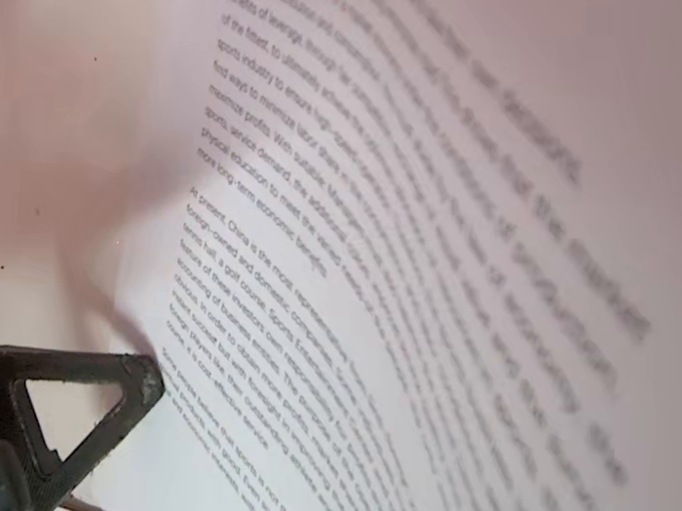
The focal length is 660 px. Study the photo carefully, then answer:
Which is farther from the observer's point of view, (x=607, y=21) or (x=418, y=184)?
(x=418, y=184)

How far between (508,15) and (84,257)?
20.3 cm

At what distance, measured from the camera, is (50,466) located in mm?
252

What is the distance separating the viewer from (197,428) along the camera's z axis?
225mm

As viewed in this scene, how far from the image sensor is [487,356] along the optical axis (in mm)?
142

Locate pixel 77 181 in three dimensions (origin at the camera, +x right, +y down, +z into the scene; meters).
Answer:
(-0.110, -0.028, 0.255)

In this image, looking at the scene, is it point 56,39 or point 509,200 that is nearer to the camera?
point 509,200

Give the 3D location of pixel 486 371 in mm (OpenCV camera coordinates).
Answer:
(26, 20, 142)

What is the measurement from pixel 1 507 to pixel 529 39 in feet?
0.481

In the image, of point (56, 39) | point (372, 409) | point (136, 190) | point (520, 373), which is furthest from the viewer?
point (56, 39)

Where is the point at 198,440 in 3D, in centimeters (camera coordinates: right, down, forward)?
(-5.1, 5.9, 22.7)

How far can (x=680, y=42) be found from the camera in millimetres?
107

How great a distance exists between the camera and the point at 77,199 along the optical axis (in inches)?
10.17

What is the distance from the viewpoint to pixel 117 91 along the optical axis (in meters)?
0.219

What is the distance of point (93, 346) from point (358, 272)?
16.6 centimetres

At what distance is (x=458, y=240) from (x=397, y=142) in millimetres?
22

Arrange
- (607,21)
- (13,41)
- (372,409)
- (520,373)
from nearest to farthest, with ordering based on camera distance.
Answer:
1. (607,21)
2. (520,373)
3. (372,409)
4. (13,41)

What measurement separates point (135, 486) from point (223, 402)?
0.089m

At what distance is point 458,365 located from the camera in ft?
0.481

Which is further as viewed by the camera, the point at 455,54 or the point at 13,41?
the point at 13,41

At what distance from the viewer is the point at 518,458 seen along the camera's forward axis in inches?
5.60

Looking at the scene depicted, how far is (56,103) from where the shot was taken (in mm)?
256

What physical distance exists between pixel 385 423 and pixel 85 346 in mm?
169
